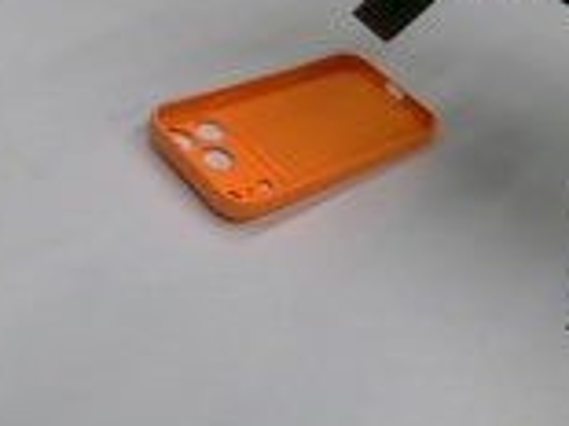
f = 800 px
Question: What's the depth of the surface at (563,100) in this frame?
a: 32.4 centimeters b: 20.4 centimeters c: 51.3 centimeters
Answer: c

Question: The case located at (299,130): more than 90 centimeters from the lens or not?
a: Yes b: No
Answer: b

Question: Estimate depth: the surface at (398,369).
a: 32.7 centimeters b: 60.6 centimeters
Answer: a

Question: i need the depth for the surface at (361,236)
a: 24.7 centimeters b: 37.7 centimeters
Answer: b

Question: Which lies at the greater depth: the surface at (563,112) or the surface at (111,376)?
a: the surface at (111,376) b: the surface at (563,112)
Answer: b

Question: Please report the distance between the lens and the surface at (328,86).
a: 45.2 centimeters b: 23.2 centimeters
Answer: a

Question: Give me the depth of the surface at (350,141).
a: 88.0 centimeters b: 42.3 centimeters c: 182.9 centimeters
Answer: b

Question: Now find how far the case located at (299,130) is from the surface at (328,86).
a: 4.8 centimeters b: 2.2 centimeters c: 1.1 centimeters
Answer: a

